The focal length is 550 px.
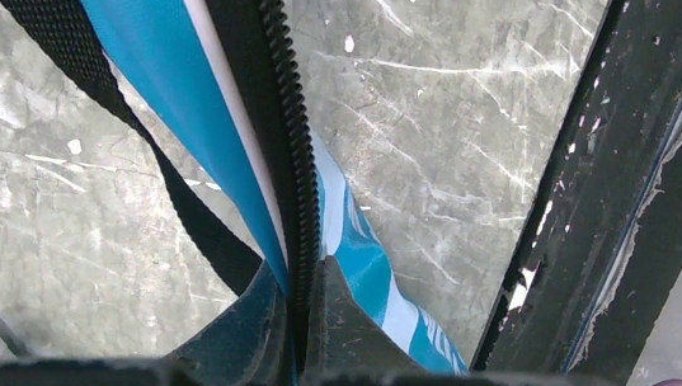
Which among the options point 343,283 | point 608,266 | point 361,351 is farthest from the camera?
point 608,266

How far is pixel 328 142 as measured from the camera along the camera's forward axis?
11.43 inches

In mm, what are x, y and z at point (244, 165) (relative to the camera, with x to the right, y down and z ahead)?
(-17, -5, 98)

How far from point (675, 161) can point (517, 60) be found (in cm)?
12.9

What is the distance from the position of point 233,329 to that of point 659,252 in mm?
354

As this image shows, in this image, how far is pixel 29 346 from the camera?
0.964ft

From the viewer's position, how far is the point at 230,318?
96 mm

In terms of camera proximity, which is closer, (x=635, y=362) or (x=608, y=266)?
(x=608, y=266)

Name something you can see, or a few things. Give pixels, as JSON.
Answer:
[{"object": "black strap", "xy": [50, 5]}]

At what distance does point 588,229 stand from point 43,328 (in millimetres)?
325

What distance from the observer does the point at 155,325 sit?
30.6 centimetres

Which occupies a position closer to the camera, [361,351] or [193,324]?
[361,351]

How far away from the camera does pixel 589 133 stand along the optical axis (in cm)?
32.3

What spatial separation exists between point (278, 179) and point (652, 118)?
0.302 metres

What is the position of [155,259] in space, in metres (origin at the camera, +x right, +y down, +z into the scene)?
(-0.100, 0.036, 0.292)

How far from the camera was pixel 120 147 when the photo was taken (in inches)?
10.53

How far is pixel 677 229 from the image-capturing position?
1.173ft

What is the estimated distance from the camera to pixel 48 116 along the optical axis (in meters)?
0.255
